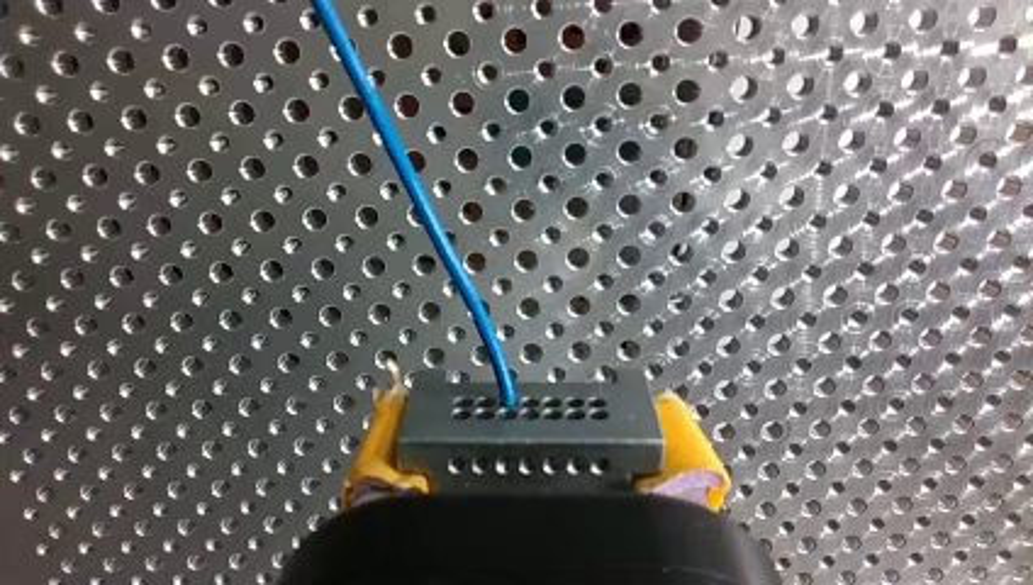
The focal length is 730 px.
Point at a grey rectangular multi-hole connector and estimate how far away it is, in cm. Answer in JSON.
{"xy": [568, 444], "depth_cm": 11.6}
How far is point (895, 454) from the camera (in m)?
0.317
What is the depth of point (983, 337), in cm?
29.8
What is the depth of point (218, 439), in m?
0.321
